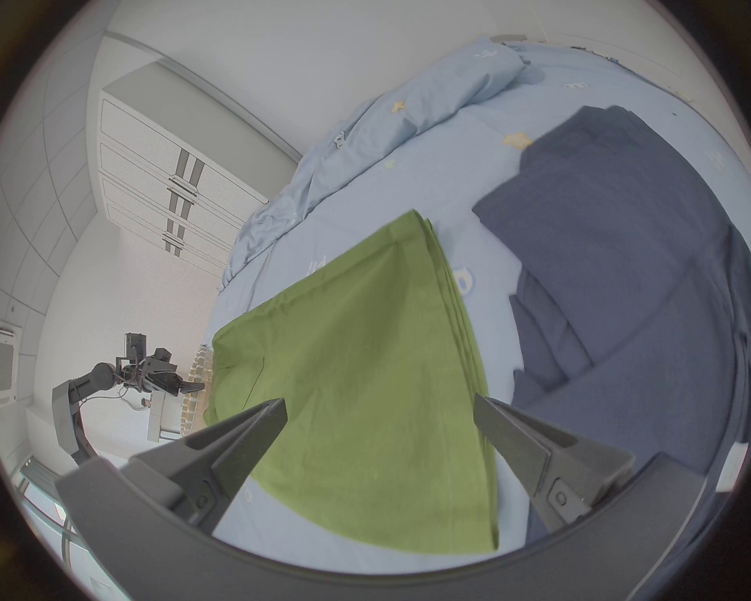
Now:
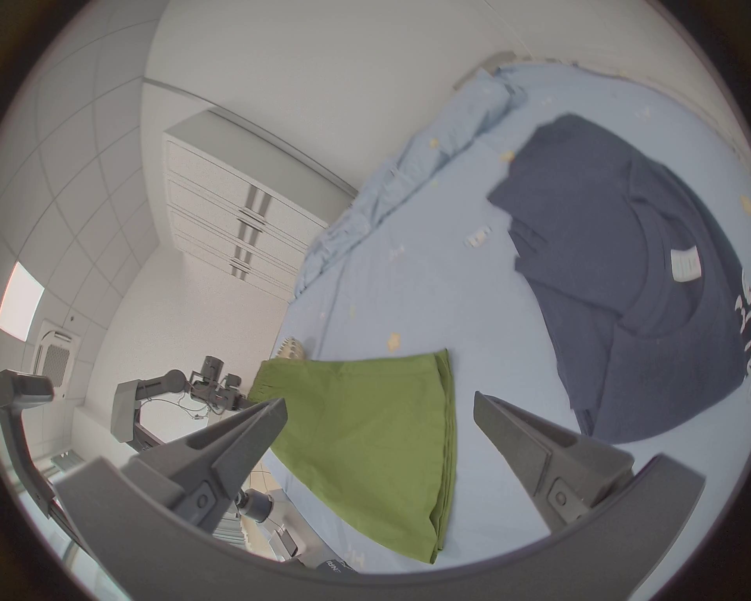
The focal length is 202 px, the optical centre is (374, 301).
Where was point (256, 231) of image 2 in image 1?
[187, 203]
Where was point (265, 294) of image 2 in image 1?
[202, 272]
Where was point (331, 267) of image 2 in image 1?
[256, 258]
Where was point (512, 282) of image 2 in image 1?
hidden
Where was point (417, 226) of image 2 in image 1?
[350, 230]
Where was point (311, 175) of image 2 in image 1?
[257, 139]
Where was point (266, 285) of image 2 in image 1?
[202, 263]
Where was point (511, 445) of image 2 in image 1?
on the gripper
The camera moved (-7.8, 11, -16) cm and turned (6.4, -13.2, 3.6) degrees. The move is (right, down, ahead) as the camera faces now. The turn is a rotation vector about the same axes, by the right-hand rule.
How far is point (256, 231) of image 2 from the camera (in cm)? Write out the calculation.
Same point in image 1: (187, 203)
Lens distortion: too large to triangulate
Depth by eye ≈ 156.5 cm
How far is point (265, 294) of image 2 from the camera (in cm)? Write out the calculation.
Same point in image 1: (202, 272)
Lens distortion: too large to triangulate
Depth by eye ≈ 254.0 cm
